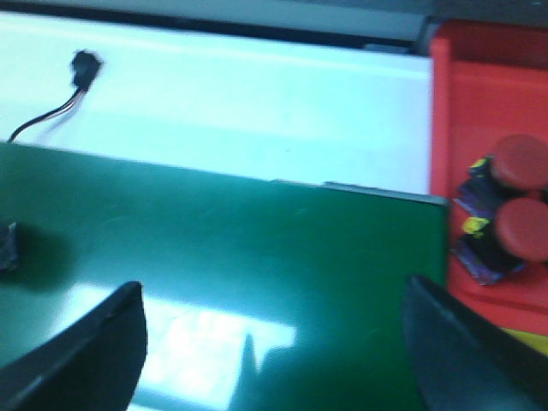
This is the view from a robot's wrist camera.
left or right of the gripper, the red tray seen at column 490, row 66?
Right.

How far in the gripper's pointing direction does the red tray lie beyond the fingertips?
29.7 centimetres.

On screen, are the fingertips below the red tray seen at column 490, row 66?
Yes.

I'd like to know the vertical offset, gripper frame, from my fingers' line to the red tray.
4.6 centimetres up.

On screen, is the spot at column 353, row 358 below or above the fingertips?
Below.

